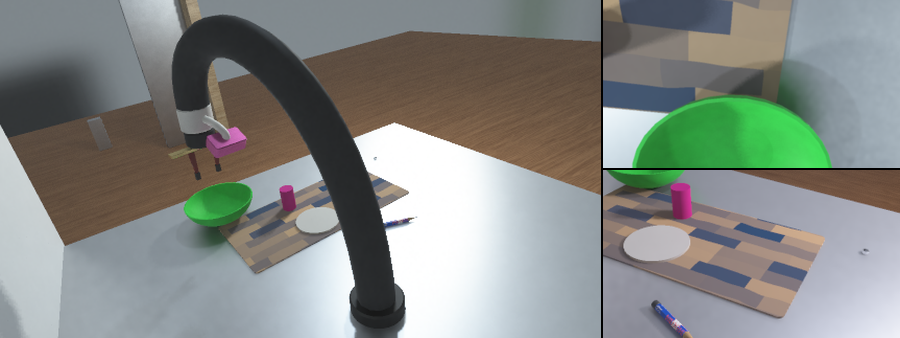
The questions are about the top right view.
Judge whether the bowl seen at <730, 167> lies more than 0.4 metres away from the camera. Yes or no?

no

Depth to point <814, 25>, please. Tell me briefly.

Maybe 0.242 metres.

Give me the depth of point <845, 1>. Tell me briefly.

0.233 metres, roughly.

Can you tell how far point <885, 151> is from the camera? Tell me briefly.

It's about 0.290 metres away.

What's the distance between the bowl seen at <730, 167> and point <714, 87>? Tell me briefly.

Around 0.088 metres, point to point.

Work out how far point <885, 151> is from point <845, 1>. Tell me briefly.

About 0.162 metres apart.

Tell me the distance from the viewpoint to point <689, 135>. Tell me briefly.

0.277 metres from the camera.

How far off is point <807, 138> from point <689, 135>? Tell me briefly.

Approximately 0.108 metres.

